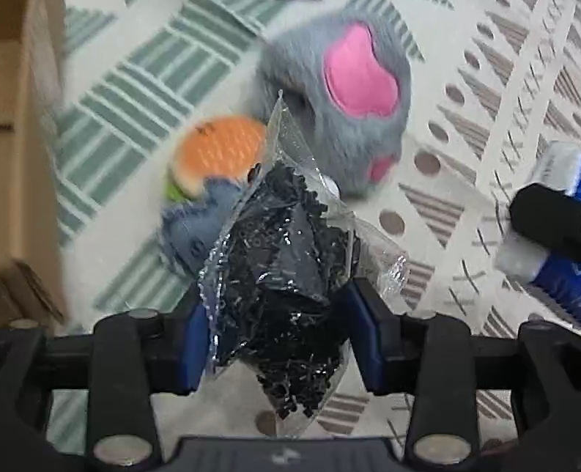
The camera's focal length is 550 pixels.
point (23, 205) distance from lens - 16.0 centimetres
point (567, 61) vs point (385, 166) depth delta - 15.5 centimetres
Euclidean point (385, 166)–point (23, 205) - 19.9 centimetres
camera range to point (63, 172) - 27.3 centimetres
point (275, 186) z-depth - 15.3 centimetres
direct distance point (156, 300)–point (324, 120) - 12.2 centimetres
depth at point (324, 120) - 26.1 centimetres
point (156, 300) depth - 26.4 centimetres
